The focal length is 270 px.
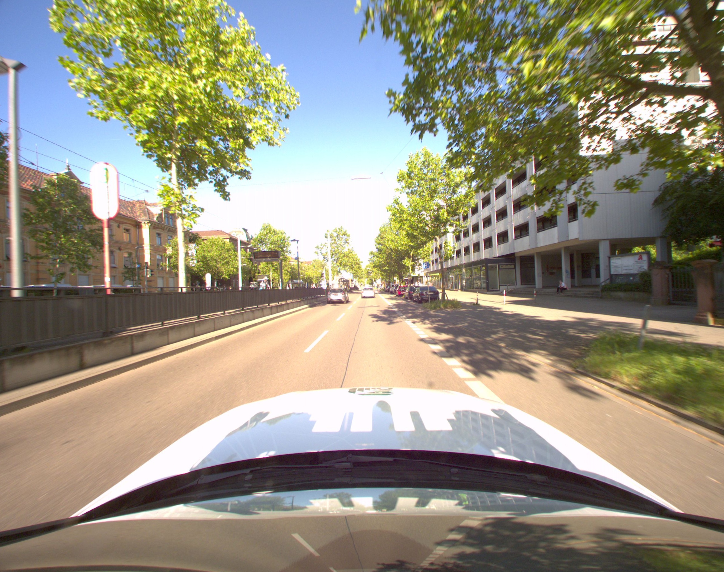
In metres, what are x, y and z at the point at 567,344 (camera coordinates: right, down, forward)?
(4.64, 1.31, 6.05)

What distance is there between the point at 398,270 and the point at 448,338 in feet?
107

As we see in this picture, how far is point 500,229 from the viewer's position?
32.1 meters

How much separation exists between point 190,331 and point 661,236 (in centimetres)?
2950

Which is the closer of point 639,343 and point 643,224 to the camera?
point 639,343

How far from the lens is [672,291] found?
12669 mm

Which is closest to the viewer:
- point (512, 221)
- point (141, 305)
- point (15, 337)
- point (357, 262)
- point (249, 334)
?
point (15, 337)

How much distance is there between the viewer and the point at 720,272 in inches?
295

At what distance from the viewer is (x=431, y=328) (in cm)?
941

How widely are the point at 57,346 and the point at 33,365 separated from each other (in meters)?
0.37

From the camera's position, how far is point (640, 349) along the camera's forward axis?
4.40 m

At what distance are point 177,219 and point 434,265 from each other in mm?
61904

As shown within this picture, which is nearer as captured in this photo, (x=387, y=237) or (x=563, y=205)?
(x=563, y=205)

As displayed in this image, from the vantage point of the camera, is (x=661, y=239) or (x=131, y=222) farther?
(x=131, y=222)

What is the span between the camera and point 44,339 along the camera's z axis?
4.70 metres

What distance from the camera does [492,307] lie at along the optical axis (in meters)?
15.8

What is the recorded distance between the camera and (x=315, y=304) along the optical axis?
72.6 ft

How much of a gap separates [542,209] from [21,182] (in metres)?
9.96

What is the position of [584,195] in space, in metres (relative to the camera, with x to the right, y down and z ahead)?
(5.16, -2.07, 6.19)

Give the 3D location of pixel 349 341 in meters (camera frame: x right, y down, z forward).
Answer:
(-0.32, 1.46, 7.28)

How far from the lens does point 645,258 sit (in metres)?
32.6

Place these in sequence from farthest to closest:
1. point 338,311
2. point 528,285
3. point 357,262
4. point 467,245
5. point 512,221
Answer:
point 357,262
point 467,245
point 528,285
point 512,221
point 338,311

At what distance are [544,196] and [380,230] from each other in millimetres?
36172
